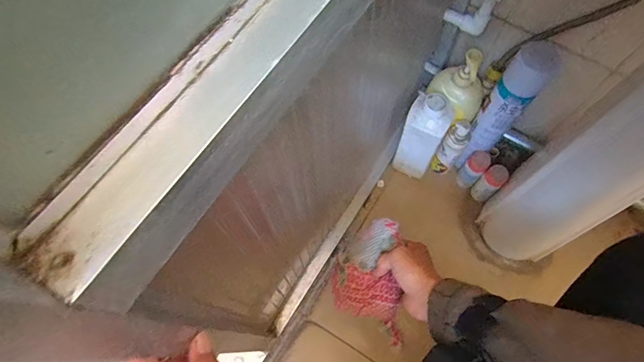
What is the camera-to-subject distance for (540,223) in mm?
675

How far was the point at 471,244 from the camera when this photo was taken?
805 mm

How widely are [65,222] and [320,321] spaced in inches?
25.66

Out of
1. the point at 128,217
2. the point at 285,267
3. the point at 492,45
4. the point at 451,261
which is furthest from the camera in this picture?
the point at 451,261

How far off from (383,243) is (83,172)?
1.428ft

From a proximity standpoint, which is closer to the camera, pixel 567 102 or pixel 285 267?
pixel 285 267

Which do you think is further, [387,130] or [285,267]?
[387,130]

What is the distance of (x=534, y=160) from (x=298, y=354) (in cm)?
65.2

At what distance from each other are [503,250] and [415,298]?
39.3 centimetres

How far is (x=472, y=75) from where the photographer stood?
64.2cm

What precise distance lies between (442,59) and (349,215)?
1.234 feet

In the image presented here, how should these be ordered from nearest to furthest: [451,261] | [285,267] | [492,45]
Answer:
[285,267]
[492,45]
[451,261]

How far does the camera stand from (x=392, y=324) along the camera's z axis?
53.5 centimetres

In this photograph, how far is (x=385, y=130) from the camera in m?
0.783

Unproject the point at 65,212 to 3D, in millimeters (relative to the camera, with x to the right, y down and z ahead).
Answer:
(-108, 13, 168)

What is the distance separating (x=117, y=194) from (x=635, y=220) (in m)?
0.970

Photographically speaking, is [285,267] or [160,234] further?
[285,267]

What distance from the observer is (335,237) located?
786mm

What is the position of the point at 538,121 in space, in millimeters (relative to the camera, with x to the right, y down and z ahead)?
(452, -124, 795)

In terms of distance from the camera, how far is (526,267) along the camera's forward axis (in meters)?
0.776

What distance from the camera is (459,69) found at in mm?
687

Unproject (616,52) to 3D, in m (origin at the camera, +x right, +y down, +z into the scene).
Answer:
(0.467, -0.203, 0.602)

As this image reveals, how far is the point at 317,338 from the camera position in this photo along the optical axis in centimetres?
74.6
